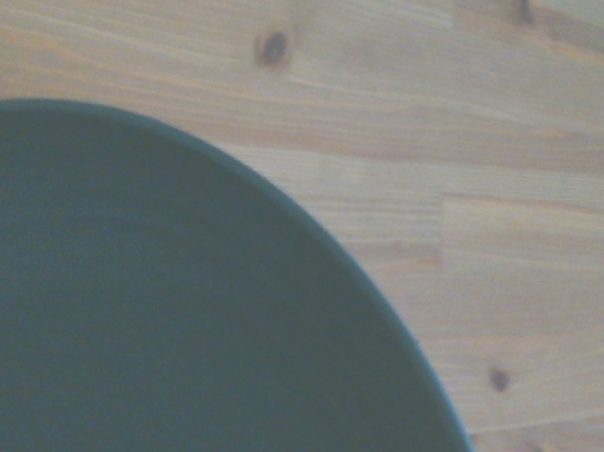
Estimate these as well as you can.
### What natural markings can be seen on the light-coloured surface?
Wood grain and dark knots

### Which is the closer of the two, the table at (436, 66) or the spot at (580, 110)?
The table at (436, 66).

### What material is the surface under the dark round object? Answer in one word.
Wood

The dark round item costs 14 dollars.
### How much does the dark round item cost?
14 dollars

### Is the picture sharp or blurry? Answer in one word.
Blurry

